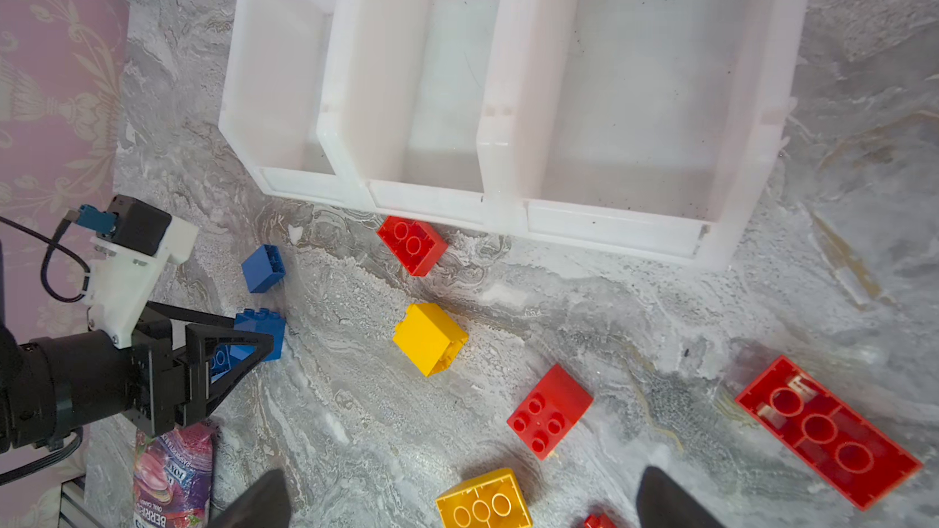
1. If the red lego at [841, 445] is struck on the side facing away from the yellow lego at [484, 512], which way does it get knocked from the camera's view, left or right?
left
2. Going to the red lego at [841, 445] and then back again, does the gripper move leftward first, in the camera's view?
no
